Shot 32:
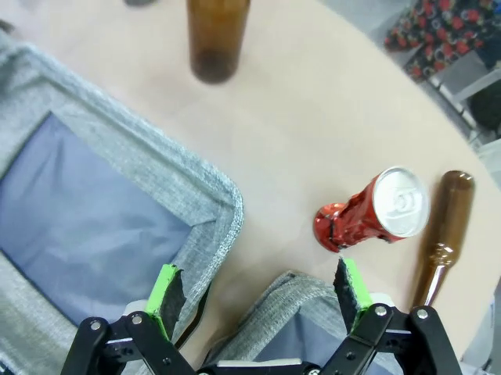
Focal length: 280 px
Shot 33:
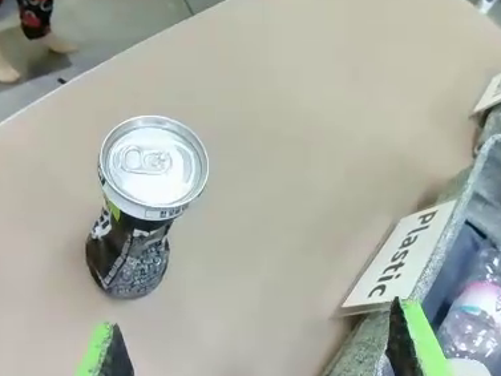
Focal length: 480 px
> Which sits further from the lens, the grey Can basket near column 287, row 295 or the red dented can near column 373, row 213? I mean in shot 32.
That would be the grey Can basket.
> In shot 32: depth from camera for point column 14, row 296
Point column 14, row 296 sits about 0.201 m away.
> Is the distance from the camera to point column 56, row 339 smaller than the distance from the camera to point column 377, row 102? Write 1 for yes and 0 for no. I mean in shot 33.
1
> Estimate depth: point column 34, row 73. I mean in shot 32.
I'd estimate 0.215 m.
